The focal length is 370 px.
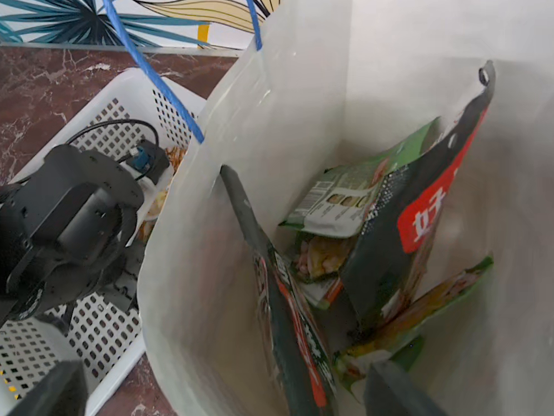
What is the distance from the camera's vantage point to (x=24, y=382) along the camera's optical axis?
1.180ft

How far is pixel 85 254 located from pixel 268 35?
0.186 meters

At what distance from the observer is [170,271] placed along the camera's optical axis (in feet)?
0.702

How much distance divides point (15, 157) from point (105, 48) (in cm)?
25.5

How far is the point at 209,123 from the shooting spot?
0.217m

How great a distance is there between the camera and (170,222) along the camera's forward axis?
0.659 feet

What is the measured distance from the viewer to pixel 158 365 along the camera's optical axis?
170mm

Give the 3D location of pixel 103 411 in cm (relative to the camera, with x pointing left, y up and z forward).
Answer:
(19.6, -20.9, 41.5)

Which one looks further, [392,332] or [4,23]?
[4,23]

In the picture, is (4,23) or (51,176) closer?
(51,176)

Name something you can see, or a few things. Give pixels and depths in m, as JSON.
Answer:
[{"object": "dark packet", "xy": [298, 346], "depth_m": 0.192}]

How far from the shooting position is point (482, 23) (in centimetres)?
27.0

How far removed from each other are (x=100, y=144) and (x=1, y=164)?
23.4cm

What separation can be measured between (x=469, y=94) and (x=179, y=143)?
1.150 ft

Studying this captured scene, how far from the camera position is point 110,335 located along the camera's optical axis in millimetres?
446

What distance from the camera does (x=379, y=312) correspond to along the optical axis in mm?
288

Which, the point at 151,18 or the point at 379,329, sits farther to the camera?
the point at 151,18

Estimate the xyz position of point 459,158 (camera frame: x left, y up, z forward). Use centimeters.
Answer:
(-10.3, 2.9, 23.4)
